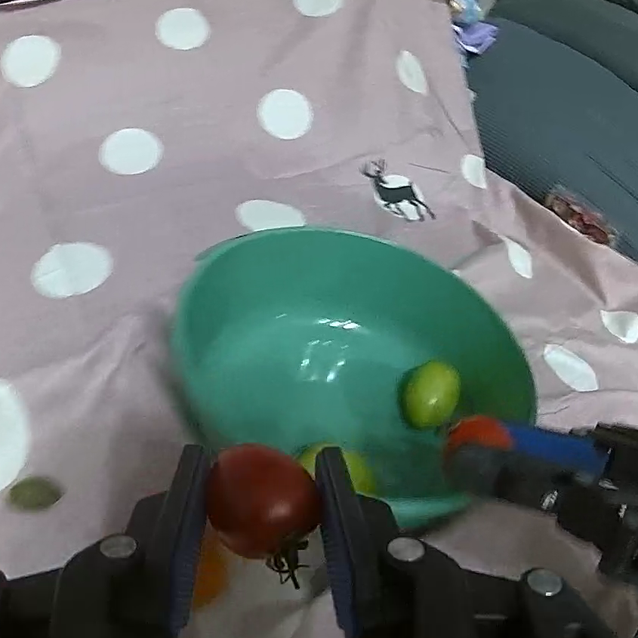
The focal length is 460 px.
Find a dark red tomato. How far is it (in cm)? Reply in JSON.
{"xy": [264, 499], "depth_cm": 10.4}
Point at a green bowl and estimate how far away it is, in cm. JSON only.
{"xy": [297, 336], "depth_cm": 33.5}
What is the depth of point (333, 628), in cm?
17.0
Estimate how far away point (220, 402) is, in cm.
28.4
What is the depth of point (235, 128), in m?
0.53
